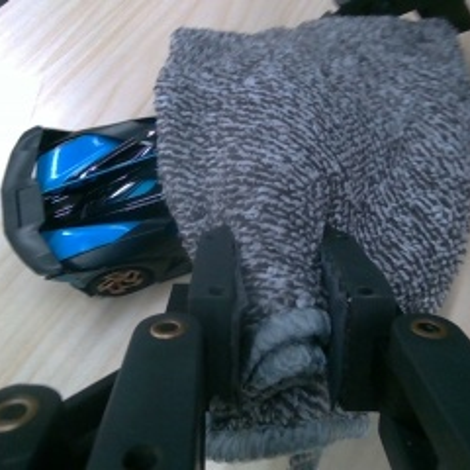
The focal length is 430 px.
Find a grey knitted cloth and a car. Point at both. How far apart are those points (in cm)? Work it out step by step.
Grey knitted cloth: pixel (318, 114), depth ~ 11.4 cm
Car: pixel (87, 220), depth ~ 15.4 cm
Gap across the image ~ 8.1 cm
Depth gap = 15.4 - 11.4 = 4.0 cm
Distance = sqrt(gap across the image**2 + depth gap**2) = sqrt(8.1**2 + 4.0**2) = 9.0 cm
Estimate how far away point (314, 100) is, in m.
0.117
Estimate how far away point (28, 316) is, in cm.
16.7
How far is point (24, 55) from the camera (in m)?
0.243
